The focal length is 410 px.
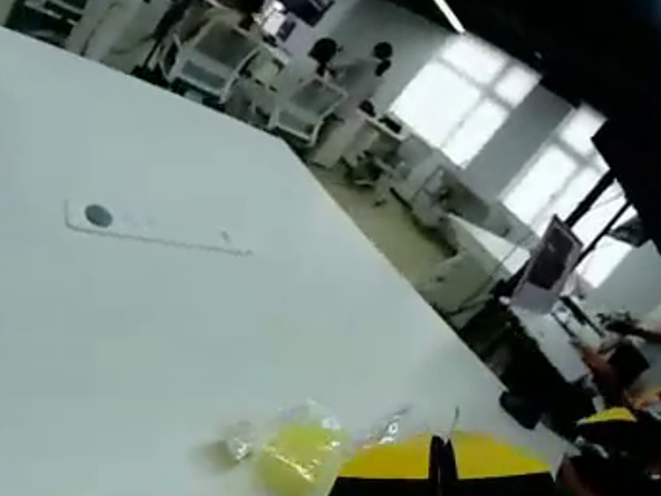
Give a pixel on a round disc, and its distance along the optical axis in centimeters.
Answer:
(100, 216), 46.2 centimeters

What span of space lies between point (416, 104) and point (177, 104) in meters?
5.155

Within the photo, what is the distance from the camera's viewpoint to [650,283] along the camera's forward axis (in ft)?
11.513

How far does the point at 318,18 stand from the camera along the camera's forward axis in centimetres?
350.2

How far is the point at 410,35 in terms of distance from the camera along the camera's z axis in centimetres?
576.3

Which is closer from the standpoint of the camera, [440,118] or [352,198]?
[352,198]

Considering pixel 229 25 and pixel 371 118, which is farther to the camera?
pixel 371 118

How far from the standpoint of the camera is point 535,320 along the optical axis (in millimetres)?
934

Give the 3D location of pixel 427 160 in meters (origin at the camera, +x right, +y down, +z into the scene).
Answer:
(1.242, -1.149, 5.136)

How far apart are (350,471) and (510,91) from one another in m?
5.717

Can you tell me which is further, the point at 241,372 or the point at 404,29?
the point at 404,29

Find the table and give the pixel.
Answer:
(47, 362)

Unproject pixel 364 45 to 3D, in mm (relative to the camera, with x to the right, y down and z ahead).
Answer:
(403, -3358, 6202)

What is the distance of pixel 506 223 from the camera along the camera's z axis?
4604mm

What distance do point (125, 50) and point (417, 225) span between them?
12.895ft

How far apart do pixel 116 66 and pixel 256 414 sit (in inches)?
120.67

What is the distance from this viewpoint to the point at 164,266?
47.8 centimetres

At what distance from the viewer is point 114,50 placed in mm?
2398

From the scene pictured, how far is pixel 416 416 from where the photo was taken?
0.525 m
